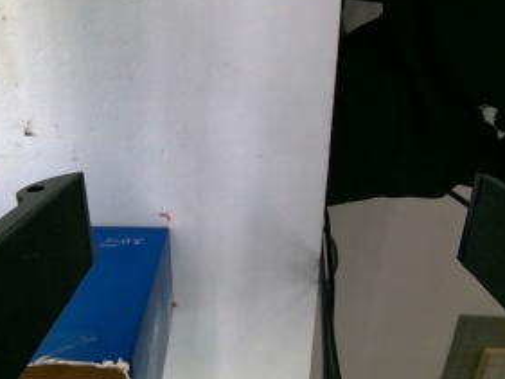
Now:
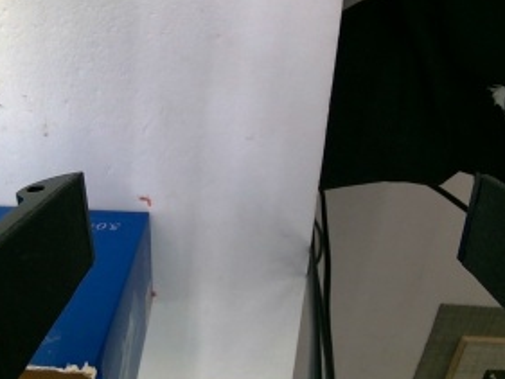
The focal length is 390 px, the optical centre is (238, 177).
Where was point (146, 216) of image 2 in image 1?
[166, 231]
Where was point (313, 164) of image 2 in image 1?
[319, 178]
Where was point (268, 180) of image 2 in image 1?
[277, 194]
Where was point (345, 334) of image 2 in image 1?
[364, 349]
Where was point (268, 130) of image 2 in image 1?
[276, 148]
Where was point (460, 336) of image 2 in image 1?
[483, 348]
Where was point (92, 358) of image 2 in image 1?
[125, 354]
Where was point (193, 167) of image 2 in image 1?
[207, 185]
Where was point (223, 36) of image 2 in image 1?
[232, 66]
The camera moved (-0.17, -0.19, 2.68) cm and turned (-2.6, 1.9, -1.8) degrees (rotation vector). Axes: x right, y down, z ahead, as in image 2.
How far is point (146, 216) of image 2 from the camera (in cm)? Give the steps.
Match in image 1: (166, 231)
Lens distortion: small
Corrected for the turn = (166, 231) rotated by (2.6, -1.9, 1.8) degrees = (152, 211)
Disparity in x = 152 - 146 = 6 px, too small to triangulate
Depth by eye: about 31.8 cm
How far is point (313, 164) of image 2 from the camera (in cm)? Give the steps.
Match in image 1: (319, 178)
Lens distortion: small
Corrected for the turn = (319, 178) rotated by (2.6, -1.9, 1.8) degrees = (306, 163)
Disparity in x = 306 - 313 = -7 px, too small to triangulate
Depth by eye: about 31.9 cm
